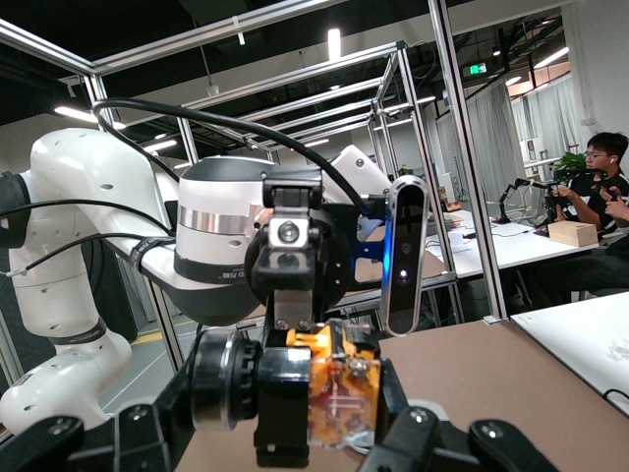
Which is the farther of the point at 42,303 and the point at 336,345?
the point at 42,303

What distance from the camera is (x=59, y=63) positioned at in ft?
3.703

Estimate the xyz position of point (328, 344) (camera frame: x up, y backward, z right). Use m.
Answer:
(-0.038, -0.133, 0.004)

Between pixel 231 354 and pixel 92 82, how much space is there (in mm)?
1415

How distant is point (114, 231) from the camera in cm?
41.8

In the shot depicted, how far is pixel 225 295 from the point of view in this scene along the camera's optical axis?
1.065 feet

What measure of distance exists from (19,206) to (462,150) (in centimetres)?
116.3

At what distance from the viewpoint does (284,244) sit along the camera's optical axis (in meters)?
0.194

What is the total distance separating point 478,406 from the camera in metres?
0.881

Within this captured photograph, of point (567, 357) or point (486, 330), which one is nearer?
point (567, 357)

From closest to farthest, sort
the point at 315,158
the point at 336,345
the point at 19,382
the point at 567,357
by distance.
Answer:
the point at 336,345, the point at 315,158, the point at 19,382, the point at 567,357

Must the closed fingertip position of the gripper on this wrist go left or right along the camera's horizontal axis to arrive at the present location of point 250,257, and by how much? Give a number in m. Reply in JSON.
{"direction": "left", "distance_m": 0.031}

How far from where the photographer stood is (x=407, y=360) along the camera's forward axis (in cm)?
118.1

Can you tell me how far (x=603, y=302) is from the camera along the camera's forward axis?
124.0 centimetres

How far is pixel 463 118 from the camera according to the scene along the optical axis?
1.207 m

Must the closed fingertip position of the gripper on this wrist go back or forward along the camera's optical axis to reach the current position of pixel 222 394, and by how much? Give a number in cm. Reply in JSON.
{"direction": "back", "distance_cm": 4.0}

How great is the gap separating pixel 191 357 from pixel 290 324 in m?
0.073

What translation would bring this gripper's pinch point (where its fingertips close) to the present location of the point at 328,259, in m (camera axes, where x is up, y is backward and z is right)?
(0.046, -0.079, 0.018)

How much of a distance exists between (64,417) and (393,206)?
20.6 centimetres

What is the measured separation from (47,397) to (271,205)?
0.640 metres

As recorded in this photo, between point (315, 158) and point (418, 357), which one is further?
point (418, 357)

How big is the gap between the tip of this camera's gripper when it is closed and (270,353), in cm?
3.9

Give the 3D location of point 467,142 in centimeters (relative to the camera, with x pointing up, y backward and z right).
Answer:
(30.7, -121.7, 48.3)

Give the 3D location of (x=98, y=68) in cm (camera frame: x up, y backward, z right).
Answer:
(54.6, -121.6, -70.4)

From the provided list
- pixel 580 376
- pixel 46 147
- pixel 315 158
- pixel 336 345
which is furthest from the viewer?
pixel 580 376

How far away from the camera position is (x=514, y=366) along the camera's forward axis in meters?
1.008

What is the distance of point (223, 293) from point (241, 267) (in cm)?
3.0
